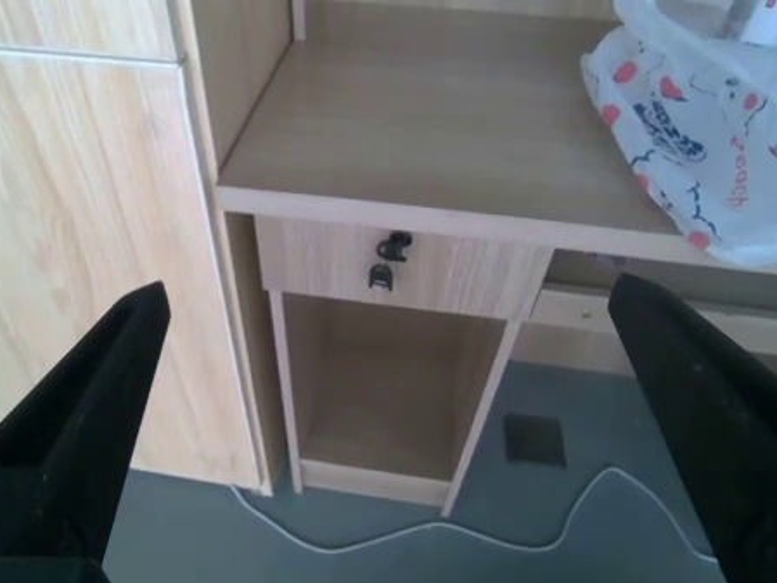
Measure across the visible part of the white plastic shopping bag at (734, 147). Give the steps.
True size ≈ 17.1 cm
Opposite edges: (734, 42), (734, 262)
Apparent size = 262 - 42 = 220 px
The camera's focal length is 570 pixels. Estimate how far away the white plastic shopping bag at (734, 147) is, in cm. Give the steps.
Distance from the camera = focal length * true size / apparent size = 570 * 17.1 / 220 = 44.3 cm
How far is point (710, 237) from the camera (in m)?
0.47
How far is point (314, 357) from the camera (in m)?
0.97
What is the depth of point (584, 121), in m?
0.63
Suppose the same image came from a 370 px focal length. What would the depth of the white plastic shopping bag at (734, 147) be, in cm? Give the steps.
Distance from the camera = focal length * true size / apparent size = 370 * 17.1 / 220 = 28.8 cm
